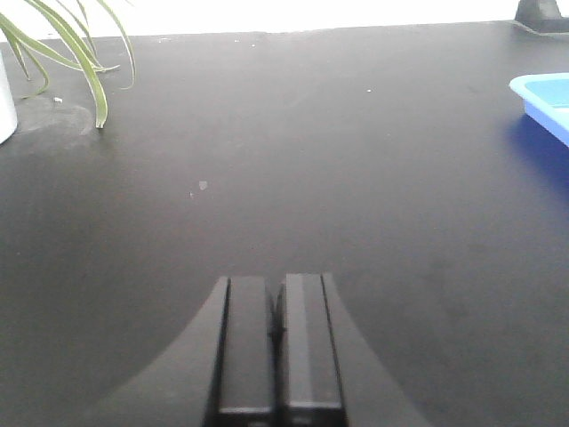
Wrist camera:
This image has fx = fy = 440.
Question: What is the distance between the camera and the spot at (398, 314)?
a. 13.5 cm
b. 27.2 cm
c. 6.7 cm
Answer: b

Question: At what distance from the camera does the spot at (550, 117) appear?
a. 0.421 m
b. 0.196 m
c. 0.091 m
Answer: a

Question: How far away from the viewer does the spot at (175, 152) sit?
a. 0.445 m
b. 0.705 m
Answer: a

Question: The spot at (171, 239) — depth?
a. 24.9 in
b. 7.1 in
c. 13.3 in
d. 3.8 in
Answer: c

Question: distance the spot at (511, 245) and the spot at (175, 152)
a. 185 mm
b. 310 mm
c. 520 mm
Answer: b

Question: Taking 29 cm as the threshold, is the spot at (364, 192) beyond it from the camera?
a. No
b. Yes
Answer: b

